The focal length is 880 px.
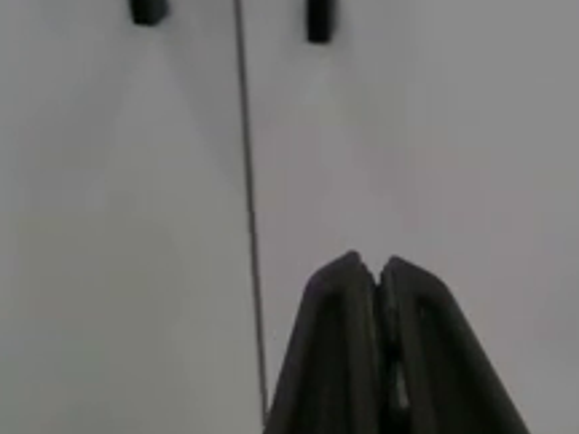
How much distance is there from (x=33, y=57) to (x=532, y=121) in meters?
0.236

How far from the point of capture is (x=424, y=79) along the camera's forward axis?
15.59 inches

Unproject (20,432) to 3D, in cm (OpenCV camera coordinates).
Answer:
(-18.5, 15.0, 60.1)

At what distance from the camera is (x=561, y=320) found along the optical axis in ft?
1.500

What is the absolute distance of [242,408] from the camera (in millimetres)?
550

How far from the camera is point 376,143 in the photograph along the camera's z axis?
1.376 ft

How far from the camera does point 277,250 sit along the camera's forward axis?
0.472 meters

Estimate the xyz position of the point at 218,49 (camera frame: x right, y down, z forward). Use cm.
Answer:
(-3.2, -7.5, 41.4)

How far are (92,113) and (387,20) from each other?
15.5 cm

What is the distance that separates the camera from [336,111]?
41.5cm

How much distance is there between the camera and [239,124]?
43.6 centimetres

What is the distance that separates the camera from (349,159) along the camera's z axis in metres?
0.427

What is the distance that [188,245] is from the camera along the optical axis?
1.587ft

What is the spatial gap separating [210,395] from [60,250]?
131 mm

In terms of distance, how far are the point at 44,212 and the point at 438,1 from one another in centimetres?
24.1

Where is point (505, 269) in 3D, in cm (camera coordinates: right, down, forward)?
(11.0, 2.8, 44.5)

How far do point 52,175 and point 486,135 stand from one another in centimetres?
22.5
